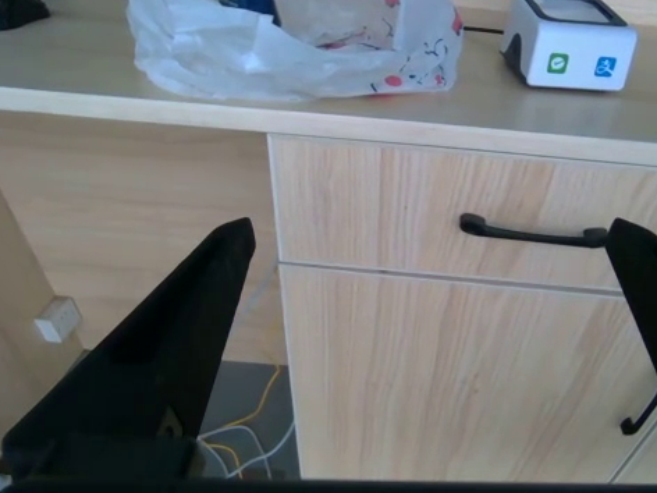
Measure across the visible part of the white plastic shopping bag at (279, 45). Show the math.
Physical size ~ 27.9 cm
Endpoints: (137, 45), (461, 45)
Size in pixels = 461 - 137 = 324 px
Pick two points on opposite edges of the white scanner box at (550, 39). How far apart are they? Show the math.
Physical size ~ 12.4 cm
Endpoints: (505, 37), (635, 45)
Size in pixels = sqrt((635 - 505)**2 + (45 - 37)**2) = 130 px
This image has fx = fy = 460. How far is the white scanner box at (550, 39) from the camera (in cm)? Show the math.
Distance from the camera = focal length * physical size / size in pixels = 460 * 12.4 / 130 = 43.9 cm
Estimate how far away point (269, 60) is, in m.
0.279
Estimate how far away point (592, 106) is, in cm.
40.1
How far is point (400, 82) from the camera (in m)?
0.367
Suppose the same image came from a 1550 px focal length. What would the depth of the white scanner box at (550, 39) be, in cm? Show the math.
Distance from the camera = focal length * physical size / size in pixels = 1550 * 12.4 / 130 = 147.8 cm
